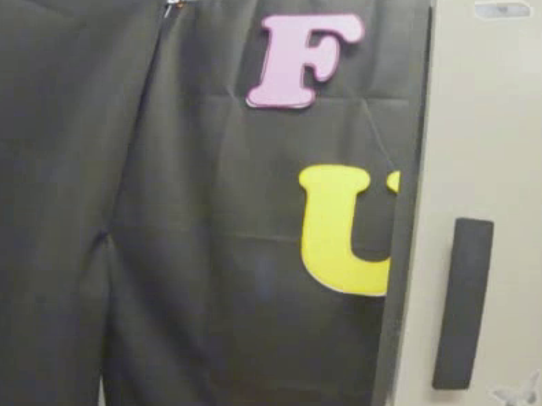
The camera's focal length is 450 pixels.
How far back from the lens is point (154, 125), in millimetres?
About 1224 mm.
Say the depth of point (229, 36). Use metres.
About 1.279 m.
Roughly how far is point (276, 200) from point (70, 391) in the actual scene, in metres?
About 0.808 m.
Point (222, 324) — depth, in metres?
About 1.074 m.
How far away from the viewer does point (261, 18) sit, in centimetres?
About 126.2 cm.
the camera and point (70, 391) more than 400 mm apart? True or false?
True.
